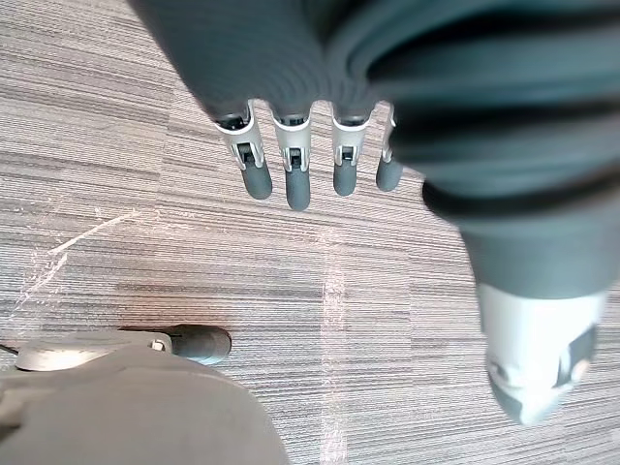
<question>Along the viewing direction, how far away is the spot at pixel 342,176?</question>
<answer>~0.174 m</answer>
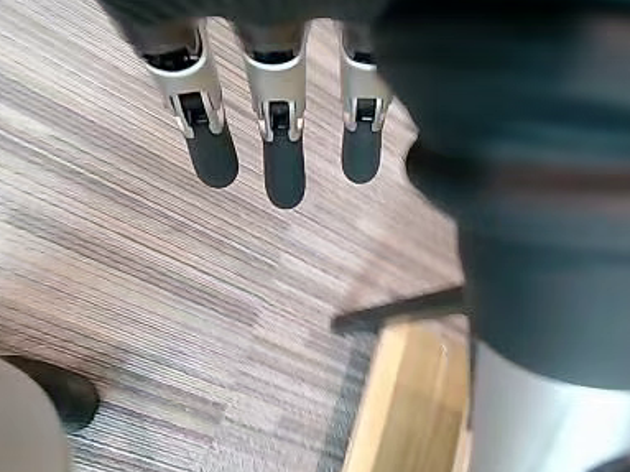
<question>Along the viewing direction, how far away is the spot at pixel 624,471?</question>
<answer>~0.086 m</answer>
